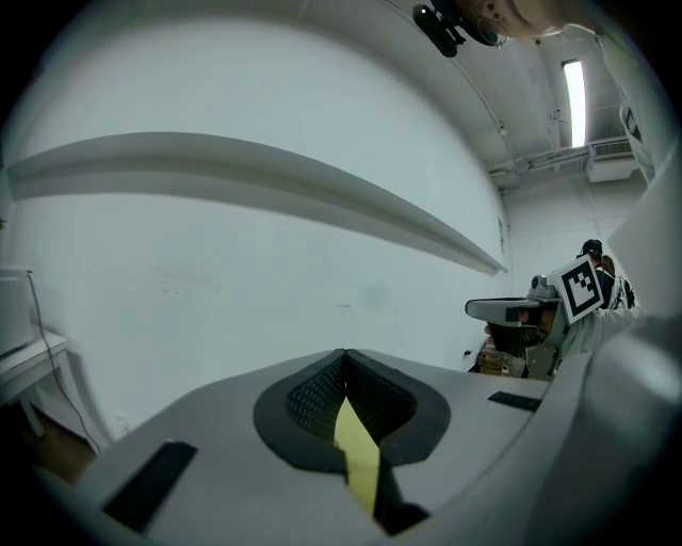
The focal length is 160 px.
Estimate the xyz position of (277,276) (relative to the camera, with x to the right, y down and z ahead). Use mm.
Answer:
(-231, 16, 558)

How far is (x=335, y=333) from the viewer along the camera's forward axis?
2.177ft

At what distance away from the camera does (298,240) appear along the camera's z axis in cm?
59.6

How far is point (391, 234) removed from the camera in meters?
0.83

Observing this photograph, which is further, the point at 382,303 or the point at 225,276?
the point at 382,303

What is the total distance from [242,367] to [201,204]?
59.7cm

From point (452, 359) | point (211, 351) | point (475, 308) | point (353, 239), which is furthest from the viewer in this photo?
point (452, 359)

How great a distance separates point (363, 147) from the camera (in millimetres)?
553

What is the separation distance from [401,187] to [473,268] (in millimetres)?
1437

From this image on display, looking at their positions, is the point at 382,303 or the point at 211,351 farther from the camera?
the point at 382,303

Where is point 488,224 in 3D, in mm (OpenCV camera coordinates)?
(1637, -534, 1381)

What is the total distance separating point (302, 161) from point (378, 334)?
81.9 cm

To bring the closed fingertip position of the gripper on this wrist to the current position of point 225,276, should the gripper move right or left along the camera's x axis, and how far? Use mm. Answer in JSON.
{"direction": "left", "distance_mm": 398}

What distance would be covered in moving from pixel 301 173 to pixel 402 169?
47.1 centimetres

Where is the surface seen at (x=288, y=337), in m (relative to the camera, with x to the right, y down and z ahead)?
(-0.202, 0.248, 0.570)

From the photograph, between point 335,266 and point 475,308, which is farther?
point 335,266

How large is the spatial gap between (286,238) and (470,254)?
173.7 centimetres

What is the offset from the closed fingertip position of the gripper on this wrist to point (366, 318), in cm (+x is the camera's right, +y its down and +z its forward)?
(10.8, 16.5, 63.0)

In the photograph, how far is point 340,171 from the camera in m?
0.51

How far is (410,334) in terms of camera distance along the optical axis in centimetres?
90.1

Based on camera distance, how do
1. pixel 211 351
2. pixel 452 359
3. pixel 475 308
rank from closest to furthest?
1. pixel 475 308
2. pixel 211 351
3. pixel 452 359

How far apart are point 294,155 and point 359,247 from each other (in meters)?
0.46

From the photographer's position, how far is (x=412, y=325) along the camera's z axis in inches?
35.75

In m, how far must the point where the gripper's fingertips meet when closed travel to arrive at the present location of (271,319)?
0.52

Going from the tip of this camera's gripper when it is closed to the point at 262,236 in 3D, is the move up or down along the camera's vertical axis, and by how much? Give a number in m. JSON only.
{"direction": "up", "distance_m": 0.182}

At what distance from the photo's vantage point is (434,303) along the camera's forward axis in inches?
40.29

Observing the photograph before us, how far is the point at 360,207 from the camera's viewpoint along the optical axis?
0.73 meters
